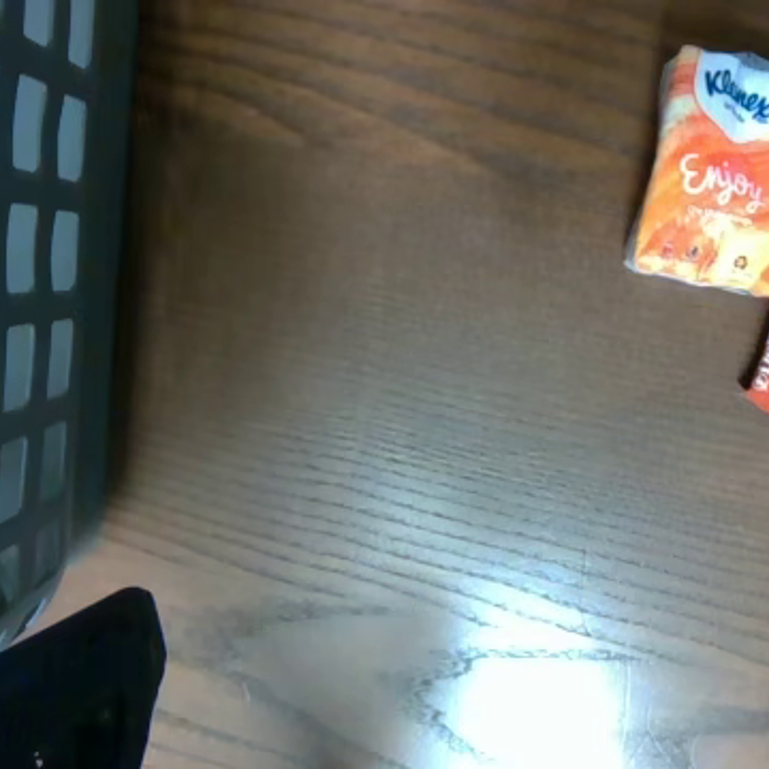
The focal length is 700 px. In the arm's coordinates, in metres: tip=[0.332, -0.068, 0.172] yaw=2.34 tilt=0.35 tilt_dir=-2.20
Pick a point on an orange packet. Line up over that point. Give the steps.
Orange packet: pixel (740, 103)
Where the gripper would land: (511, 418)
Offset right in the image ≈ 0.072 m
Offset up in the image ≈ 0.111 m
Image right, in the arm's axes = (cos(yaw), sin(yaw)) = (cos(2.34), sin(2.34)) = (-0.696, 0.718)
Image up, in the arm's axes = (-sin(yaw), cos(yaw)) = (-0.718, -0.696)
Move = offset right · image right + offset up · image up = 0.072 · (-0.696, 0.718) + 0.111 · (-0.718, -0.696) = (-0.130, -0.026) m
Target = tip + move = (0.332, -0.068) + (-0.130, -0.026) = (0.202, -0.094) m
Distance to move = √((-0.130)² + (-0.026)²) = 0.133 m
Lined up before moving (within 0.02 m)? 0.133 ≥ 0.02, so no
